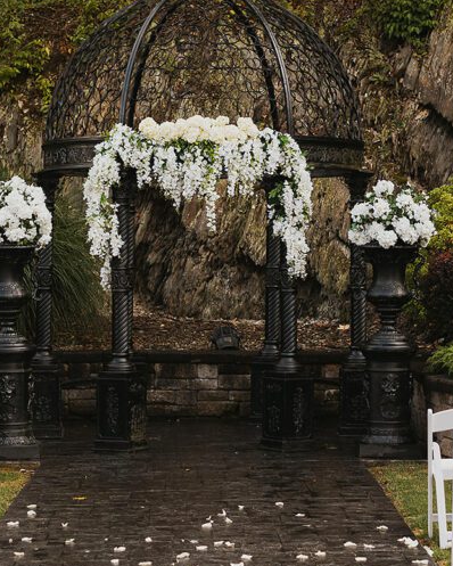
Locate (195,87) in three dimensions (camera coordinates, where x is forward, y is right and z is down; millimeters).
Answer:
(19899, -451, -2826)

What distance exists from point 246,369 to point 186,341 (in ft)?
5.99

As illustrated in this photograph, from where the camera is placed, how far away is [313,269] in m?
18.6

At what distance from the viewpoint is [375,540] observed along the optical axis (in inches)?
360

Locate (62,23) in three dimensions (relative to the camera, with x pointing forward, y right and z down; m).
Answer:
(21.51, -2.58, -4.06)

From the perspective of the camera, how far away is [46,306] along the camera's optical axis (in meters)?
14.9

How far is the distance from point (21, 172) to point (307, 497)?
32.3 feet

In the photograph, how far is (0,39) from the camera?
20962 millimetres

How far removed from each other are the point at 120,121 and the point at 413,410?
162 inches

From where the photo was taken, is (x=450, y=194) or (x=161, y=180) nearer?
(x=161, y=180)

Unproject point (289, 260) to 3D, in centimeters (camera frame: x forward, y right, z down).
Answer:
(1345, 61, -22)

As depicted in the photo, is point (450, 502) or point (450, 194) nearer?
point (450, 502)

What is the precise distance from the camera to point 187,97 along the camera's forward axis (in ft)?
65.0

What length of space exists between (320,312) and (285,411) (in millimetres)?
5479

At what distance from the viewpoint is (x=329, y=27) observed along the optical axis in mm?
20250

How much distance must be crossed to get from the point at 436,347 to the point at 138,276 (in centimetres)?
641

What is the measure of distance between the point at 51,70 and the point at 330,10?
4283mm

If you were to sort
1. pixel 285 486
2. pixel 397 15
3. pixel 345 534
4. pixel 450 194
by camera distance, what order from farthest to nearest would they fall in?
pixel 397 15 > pixel 450 194 > pixel 285 486 > pixel 345 534

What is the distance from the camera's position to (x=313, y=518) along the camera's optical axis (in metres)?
9.90

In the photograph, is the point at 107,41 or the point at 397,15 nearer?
the point at 107,41

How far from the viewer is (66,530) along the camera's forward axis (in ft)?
31.2

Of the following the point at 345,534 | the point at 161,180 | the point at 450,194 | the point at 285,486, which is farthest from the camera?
the point at 450,194

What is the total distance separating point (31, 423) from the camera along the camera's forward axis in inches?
561
